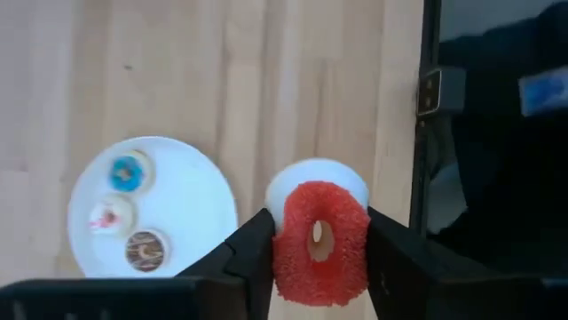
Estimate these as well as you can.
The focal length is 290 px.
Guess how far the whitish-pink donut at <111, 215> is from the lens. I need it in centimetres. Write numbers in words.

Thirty-four centimetres.

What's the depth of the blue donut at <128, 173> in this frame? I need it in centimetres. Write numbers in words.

Thirty-four centimetres.

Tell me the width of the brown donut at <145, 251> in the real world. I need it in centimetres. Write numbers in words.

Four centimetres.

